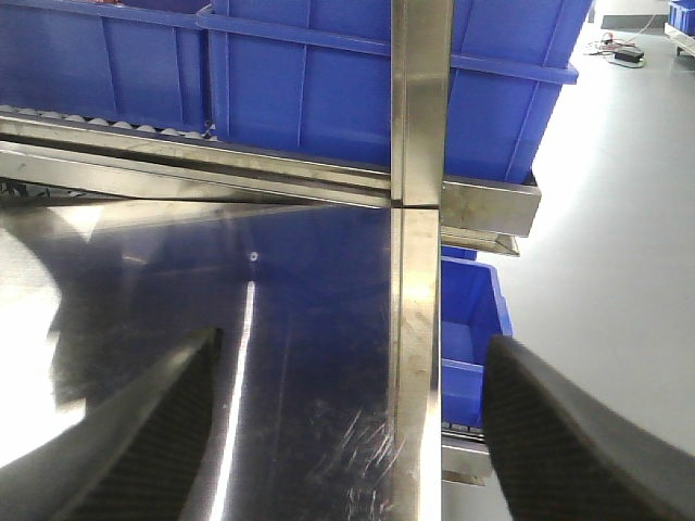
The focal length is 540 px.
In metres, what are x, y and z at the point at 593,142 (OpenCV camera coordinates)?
(1.194, -0.482, 2.605)

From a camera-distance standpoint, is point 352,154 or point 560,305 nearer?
point 352,154

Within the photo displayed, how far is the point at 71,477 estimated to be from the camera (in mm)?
67

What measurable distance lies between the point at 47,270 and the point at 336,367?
1.140ft

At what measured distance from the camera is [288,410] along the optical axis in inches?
16.14

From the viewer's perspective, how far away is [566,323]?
1.596 metres

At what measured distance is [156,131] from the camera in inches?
31.53

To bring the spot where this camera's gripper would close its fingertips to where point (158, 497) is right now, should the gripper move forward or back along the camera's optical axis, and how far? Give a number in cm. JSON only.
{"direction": "back", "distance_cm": 3.9}

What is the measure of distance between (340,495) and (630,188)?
225.7 cm

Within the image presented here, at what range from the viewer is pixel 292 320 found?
49.8 centimetres

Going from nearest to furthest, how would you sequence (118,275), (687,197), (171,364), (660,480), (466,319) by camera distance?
(660,480) < (171,364) < (118,275) < (466,319) < (687,197)

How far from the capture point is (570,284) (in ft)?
5.716

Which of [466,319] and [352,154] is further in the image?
[466,319]

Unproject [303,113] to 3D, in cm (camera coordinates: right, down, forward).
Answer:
(-5.7, -17.5, 72.8)

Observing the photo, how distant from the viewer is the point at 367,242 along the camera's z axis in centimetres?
60.6

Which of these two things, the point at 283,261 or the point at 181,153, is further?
the point at 181,153

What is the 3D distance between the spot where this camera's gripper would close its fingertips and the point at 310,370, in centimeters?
33.3

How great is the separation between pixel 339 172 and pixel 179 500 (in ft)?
2.088

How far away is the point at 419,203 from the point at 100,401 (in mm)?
413

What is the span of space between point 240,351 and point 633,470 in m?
0.422

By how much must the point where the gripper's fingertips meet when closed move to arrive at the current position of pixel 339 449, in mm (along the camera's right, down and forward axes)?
(-5, 116, 258)

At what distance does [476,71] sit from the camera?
0.657 m

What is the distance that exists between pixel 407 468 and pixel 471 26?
50.5cm

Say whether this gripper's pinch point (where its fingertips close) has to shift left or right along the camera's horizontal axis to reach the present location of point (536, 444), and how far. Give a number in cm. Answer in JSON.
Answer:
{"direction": "right", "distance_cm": 3.1}

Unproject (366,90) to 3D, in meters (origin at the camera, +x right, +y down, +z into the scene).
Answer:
(0.027, -0.197, 0.696)

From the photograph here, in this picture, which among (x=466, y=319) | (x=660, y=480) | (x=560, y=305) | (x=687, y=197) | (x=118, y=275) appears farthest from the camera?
(x=687, y=197)

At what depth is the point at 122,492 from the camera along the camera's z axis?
0.223 feet
